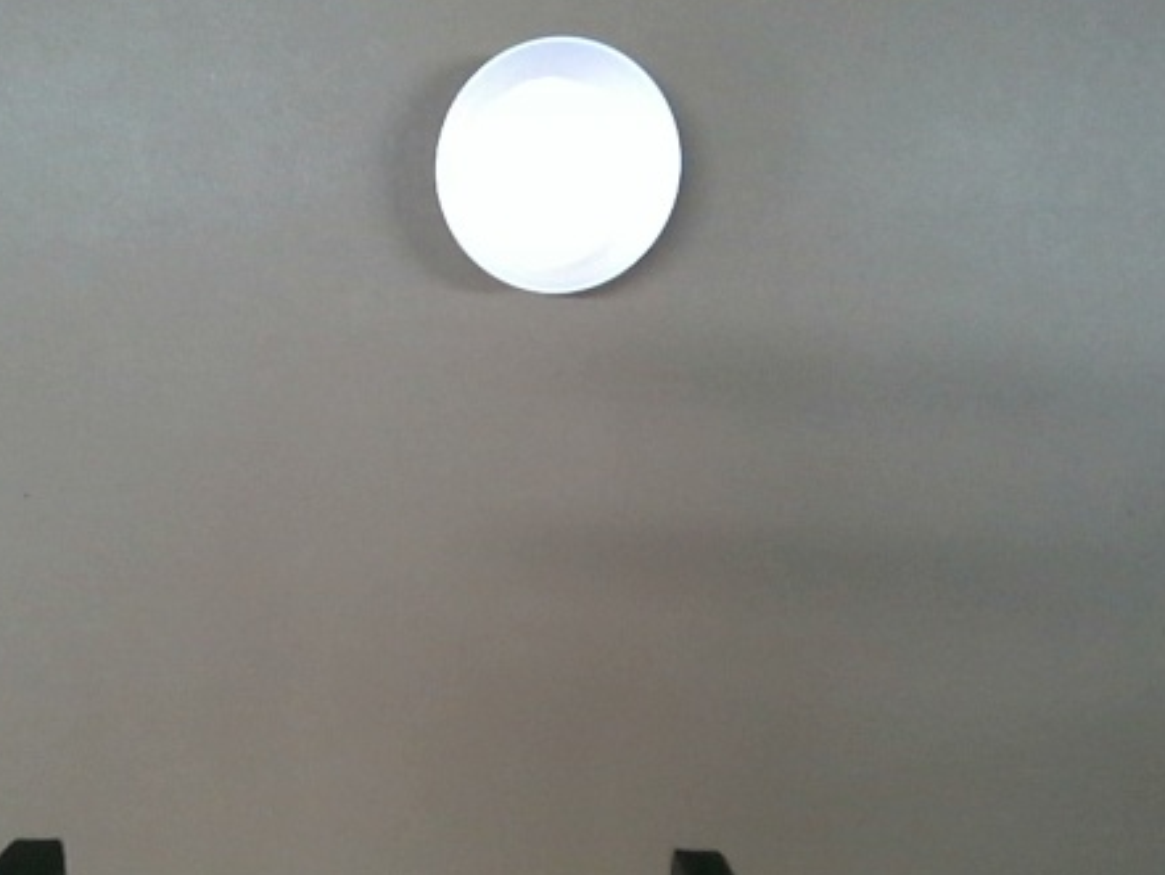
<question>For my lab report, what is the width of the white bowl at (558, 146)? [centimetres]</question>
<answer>About 12.4 cm across.</answer>
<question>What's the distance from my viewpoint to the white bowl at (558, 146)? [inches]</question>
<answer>Looks like 21.0 in.</answer>
